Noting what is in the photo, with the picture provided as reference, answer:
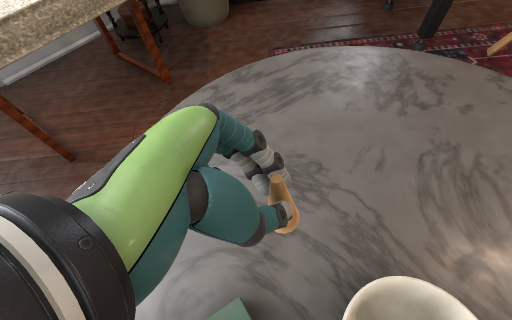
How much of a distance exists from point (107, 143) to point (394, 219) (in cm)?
102.1

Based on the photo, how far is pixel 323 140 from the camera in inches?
13.65

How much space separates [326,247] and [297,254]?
33 mm

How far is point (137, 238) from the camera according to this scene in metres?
0.07

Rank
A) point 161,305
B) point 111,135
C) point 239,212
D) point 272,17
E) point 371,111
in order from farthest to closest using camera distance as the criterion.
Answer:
point 272,17
point 111,135
point 371,111
point 161,305
point 239,212

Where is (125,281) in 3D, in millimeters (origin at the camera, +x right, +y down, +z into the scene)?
(-35, 33, 66)

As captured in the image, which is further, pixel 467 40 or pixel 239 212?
pixel 467 40

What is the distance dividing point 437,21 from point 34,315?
1.40m

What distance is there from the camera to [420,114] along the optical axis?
36.0 cm

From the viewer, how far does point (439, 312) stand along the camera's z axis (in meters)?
0.20

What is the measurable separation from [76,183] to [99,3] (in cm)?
59.5

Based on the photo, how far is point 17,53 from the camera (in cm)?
62.4

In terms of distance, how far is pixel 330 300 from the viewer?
9.49 inches

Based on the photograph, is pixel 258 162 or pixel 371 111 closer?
pixel 258 162

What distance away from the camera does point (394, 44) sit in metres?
1.17

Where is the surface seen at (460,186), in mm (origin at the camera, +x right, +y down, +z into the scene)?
(249, 32, 296)

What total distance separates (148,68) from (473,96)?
120.5cm

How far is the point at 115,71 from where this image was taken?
1.21 metres

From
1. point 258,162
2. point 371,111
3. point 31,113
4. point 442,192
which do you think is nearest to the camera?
point 258,162

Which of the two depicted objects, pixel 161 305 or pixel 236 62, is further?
pixel 236 62

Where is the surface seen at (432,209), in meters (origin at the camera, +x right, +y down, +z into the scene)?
(0.205, 0.058, 0.283)

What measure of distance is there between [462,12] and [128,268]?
1842 mm

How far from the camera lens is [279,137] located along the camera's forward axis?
1.164 ft
